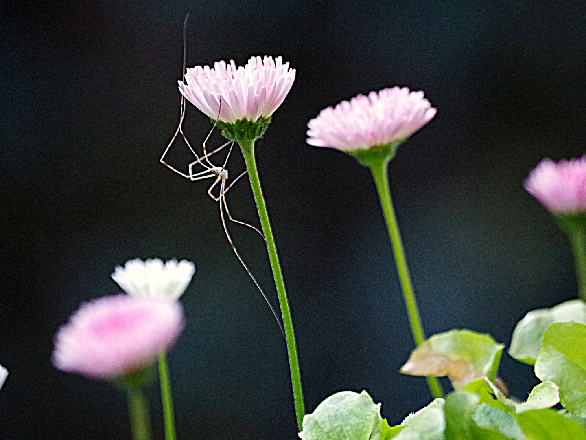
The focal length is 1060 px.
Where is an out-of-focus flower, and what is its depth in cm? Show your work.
Location: (116, 335)
Edges: (52, 356), (182, 315)
Size in pixels = √((182 - 52)² + (356 - 315)²) = 136 px
Real size ≈ 3.0 cm
Depth = focal length · real size / size in pixels = 1060 · 3.0 / 136 = 23.4 cm
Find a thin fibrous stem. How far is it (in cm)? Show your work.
Location: (276, 273)
Edges: (248, 141), (300, 429)
Size in pixels = √((300 - 248)² + (429 - 141)²) = 293 px
Real size ≈ 8.0 cm
Depth = focal length · real size / size in pixels = 1060 · 8.0 / 293 = 28.9 cm
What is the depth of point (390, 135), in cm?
33.4
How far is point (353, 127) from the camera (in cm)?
32.8
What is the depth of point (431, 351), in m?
0.320
